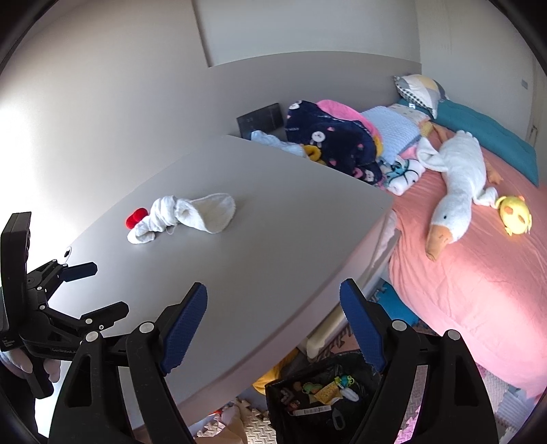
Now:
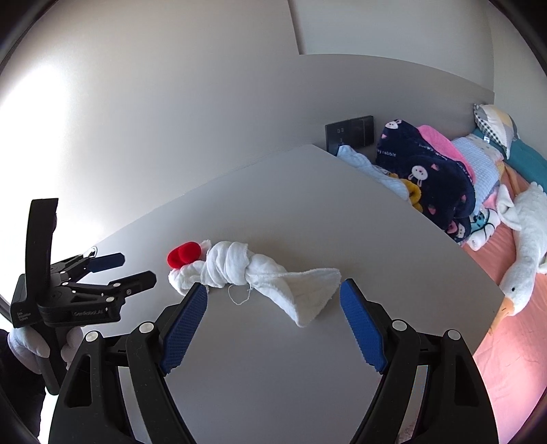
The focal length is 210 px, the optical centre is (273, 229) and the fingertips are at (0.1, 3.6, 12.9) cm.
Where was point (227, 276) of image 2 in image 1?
[163, 218]
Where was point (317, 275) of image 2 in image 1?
[215, 199]
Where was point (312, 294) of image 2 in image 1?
[217, 217]
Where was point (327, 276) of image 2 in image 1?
[224, 201]
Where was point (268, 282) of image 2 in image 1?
[185, 209]
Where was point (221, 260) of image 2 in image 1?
[159, 209]
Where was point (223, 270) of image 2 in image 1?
[161, 214]
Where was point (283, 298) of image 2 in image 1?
[196, 219]
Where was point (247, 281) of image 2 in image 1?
[175, 217]
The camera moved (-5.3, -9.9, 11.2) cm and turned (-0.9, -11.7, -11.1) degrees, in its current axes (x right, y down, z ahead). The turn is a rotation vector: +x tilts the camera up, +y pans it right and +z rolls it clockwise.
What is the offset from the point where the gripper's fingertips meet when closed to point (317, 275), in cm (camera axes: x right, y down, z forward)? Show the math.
Match in image 1: (215, 199)
Lens distortion: small
Without the rotation = (215, 199) rotated by (0.9, 11.7, 11.1) degrees = (266, 190)
Shift in y = 190 − 275 = -85 px
Pixels from centre = 190 − 229 = -39 px
Depth = (focal length × move down − pixels from centre × move ahead) / shift = (210 × (-9.9) − (-39) × 11.2) / (-85) = (-2079 − (-436.8)) / (-85) = -1642.2 / (-85) = 19.3 cm
Right of the camera = (x − centre x) × depth / focal length = (317 − 273) × 19.3 / 210 = 4.0 cm
Down from the camera = (y − centre y) × depth / focal length = (275 − 229) × 19.3 / 210 = 4.2 cm
From the fingertips = (right, down, depth) − fingertips = (4.0, 4.2, 19.3) − (0.1, 3.6, 12.9) = (3.9, 0.6, 6.4) cm
Between the fingers? no
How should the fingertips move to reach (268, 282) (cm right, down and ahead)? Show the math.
Match in image 1: (185, 209)
Lens distortion: small
Without the rotation = (185, 209) rotated by (0.9, 11.7, 11.1) degrees = (237, 195)
Shift in y = 195 − 282 = -87 px
Pixels from centre = 195 − 229 = -34 px
Depth = (focal length × move down − pixels from centre × move ahead) / shift = (210 × (-9.9) − (-34) × 11.2) / (-87) = (-2079 − (-380.8)) / (-87) = -1698.2 / (-87) = 19.5 cm
Right of the camera ≈ -0.4 cm
Down from the camera ≈ 5.1 cm
From the fingertips = (right, down, depth) − fingertips = (-0.4, 5.1, 19.5) − (0.1, 3.6, 12.9) = (-0.5, 1.5, 6.6) cm
Between the fingers? no
